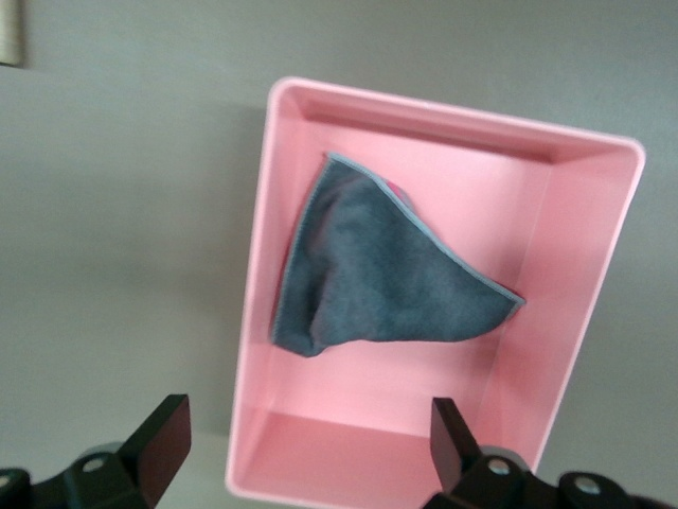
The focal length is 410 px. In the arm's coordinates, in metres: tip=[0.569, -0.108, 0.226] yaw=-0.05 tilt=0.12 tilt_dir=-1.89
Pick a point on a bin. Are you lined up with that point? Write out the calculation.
Bin: pixel (592, 233)
Where the gripper would land: (334, 271)
Offset right in the image ≈ 0.193 m
Offset up in the image ≈ 0.042 m
Image right, in the arm's axes = (cos(yaw), sin(yaw)) = (cos(-0.05), sin(-0.05)) = (0.999, -0.050)
Image up, in the arm's axes = (-sin(yaw), cos(yaw)) = (0.050, 0.999)
Move = offset right · image right + offset up · image up = 0.193 · (0.999, -0.050) + 0.042 · (0.050, 0.999) = (0.195, 0.032) m
Target = tip + move = (0.569, -0.108) + (0.195, 0.032) = (0.764, -0.076) m
Distance to move = √(0.195² + 0.032²) = 0.198 m
Lined up (within 0.02 m)? 0.198 ≥ 0.02, so no
